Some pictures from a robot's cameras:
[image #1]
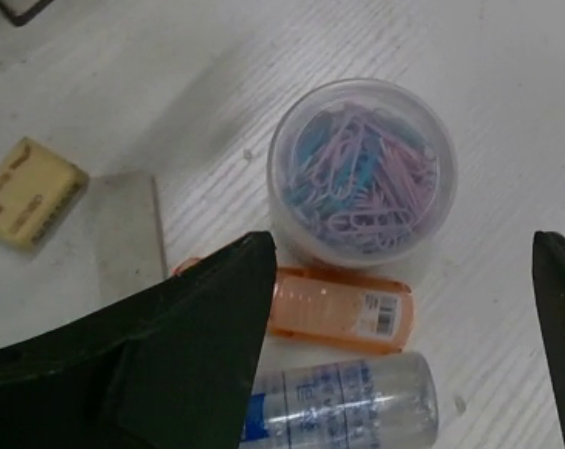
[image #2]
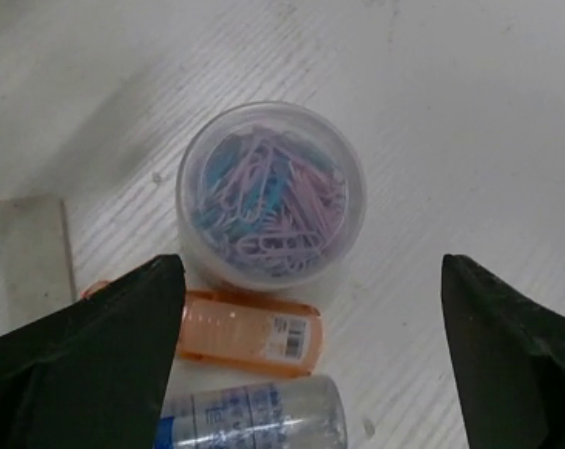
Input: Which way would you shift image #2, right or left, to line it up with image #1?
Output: right
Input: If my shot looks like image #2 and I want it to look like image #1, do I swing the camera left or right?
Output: left
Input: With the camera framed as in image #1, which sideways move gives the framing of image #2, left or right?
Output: right
